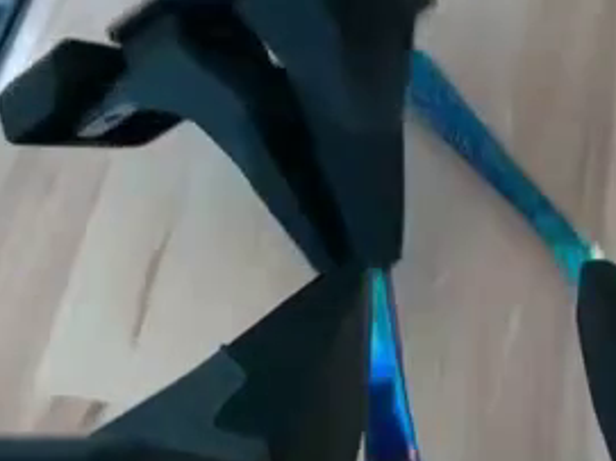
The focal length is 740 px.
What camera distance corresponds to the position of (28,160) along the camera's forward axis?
36.6 centimetres

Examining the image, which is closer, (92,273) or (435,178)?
(435,178)

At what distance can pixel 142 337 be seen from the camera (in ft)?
0.972

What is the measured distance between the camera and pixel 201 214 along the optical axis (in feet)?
1.004

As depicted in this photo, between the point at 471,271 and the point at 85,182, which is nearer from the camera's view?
the point at 471,271

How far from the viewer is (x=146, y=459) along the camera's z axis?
0.038 metres

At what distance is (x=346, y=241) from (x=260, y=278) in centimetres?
8.9

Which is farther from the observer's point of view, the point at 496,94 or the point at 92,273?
the point at 92,273

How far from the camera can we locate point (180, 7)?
0.201 metres

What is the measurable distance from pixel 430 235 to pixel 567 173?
5.2 centimetres

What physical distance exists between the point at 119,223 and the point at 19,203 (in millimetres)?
61

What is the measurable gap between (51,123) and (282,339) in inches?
6.84

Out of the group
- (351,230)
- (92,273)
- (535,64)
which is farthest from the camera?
(92,273)

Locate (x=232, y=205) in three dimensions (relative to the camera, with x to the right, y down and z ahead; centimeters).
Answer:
(-2.9, -1.1, 30.1)

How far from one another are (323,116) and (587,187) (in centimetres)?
10.3

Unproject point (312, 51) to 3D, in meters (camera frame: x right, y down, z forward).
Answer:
(0.001, -0.045, 0.182)

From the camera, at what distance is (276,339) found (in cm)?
7.9

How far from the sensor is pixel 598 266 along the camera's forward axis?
9.8 centimetres

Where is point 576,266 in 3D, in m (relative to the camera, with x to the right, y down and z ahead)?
(0.085, 0.012, 0.227)

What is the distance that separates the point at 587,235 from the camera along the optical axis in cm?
23.1

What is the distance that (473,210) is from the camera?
25.3 centimetres

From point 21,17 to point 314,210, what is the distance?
11.36 inches

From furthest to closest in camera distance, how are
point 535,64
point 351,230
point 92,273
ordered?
point 92,273
point 535,64
point 351,230
